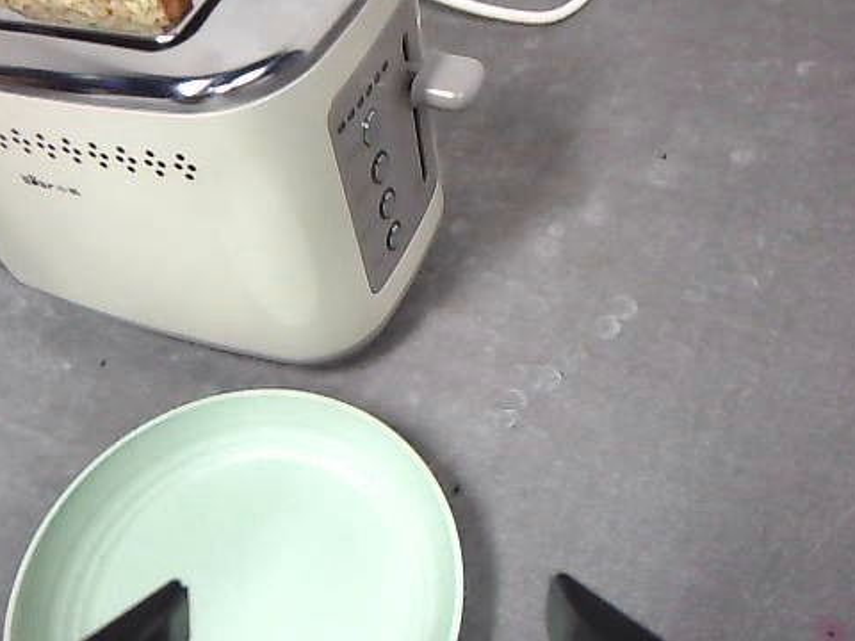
> How much is the width of the grey lever seen at 449,79? Answer in centimeters. Tell me briefly.
I'd estimate 2.8 cm.
